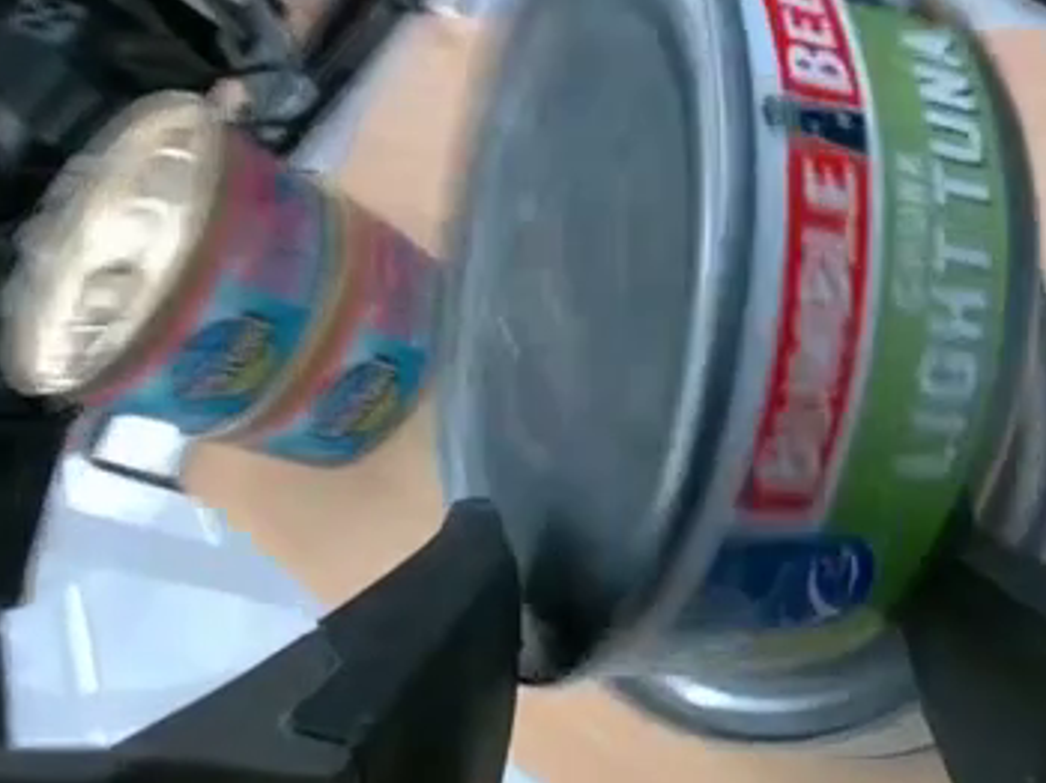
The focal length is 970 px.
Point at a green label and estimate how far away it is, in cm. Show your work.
Position in the image: (930, 387)
Edges: (912, 579), (935, 27)
Size in the image = sqrt((935 - 912)^2 + (579 - 27)^2) = 552 px
True size ≈ 5.4 cm
Depth = focal length * true size / size in the image = 970 * 5.4 / 552 = 9.5 cm
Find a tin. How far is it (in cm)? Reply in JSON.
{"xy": [772, 387], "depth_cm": 8.3}
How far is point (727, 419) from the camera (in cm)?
8.3
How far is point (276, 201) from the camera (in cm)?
24.5
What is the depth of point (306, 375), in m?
0.255
